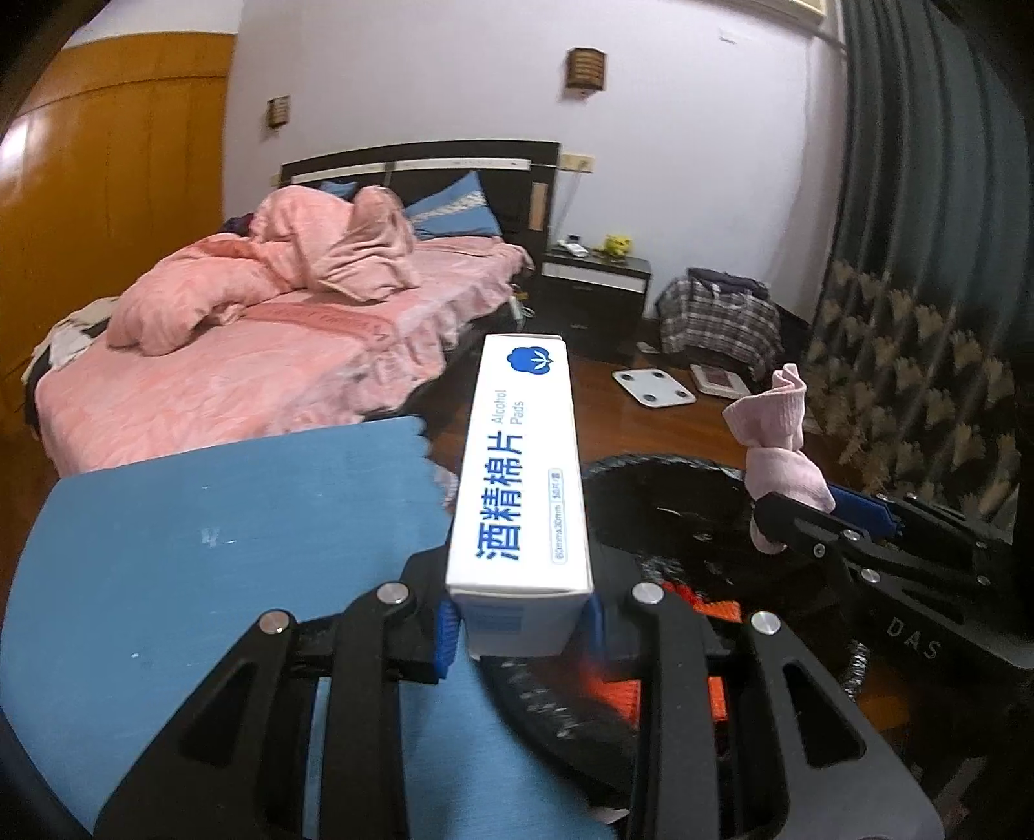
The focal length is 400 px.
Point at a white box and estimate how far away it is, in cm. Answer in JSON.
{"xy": [518, 579], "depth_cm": 7.9}
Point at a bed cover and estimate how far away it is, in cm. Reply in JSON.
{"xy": [249, 377], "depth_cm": 62.0}
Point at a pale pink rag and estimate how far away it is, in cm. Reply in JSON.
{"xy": [766, 421], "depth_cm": 14.8}
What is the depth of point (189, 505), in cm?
29.6
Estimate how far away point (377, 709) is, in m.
0.046
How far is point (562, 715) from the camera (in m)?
0.178
